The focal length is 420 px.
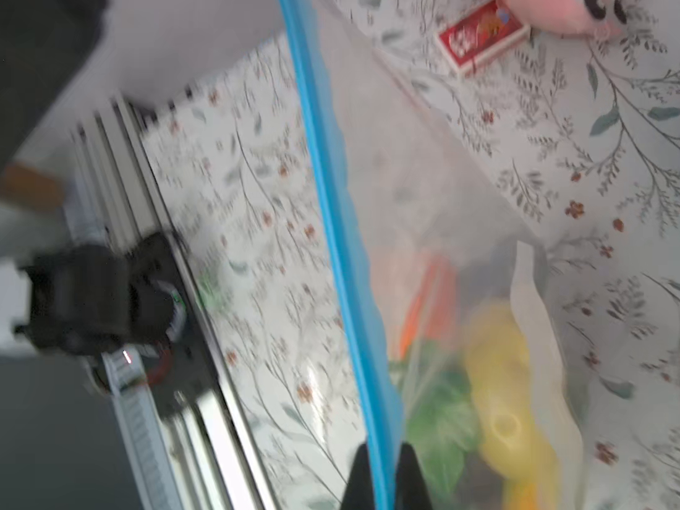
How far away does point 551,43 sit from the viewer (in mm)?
413

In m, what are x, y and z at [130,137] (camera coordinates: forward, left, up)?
(0.588, 0.278, 0.150)

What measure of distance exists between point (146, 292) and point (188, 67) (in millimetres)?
337

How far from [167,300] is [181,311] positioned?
20 millimetres

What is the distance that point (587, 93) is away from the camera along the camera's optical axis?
389 millimetres

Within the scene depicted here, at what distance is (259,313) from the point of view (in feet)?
1.527

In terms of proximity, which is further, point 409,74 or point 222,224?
point 222,224

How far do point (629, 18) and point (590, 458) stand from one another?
406 millimetres

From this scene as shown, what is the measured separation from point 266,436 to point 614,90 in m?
0.476

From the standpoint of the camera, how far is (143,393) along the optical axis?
1.612 ft

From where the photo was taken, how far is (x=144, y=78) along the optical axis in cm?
61.0

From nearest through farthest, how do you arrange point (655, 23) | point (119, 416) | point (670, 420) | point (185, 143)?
point (670, 420) < point (655, 23) < point (119, 416) < point (185, 143)

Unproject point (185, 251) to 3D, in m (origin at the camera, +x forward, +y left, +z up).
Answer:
(0.516, 0.178, 0.005)

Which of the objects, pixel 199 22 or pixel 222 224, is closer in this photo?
pixel 222 224

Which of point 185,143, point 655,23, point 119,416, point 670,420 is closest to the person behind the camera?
point 670,420

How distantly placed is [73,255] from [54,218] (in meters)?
0.272

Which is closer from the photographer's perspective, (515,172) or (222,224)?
(515,172)

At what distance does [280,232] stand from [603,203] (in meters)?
0.334

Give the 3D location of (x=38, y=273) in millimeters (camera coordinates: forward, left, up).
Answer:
(375, 244, -13)

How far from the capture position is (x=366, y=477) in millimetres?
82

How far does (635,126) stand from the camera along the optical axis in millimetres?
367

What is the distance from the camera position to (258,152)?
1.682 ft

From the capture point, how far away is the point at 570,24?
0.351 m
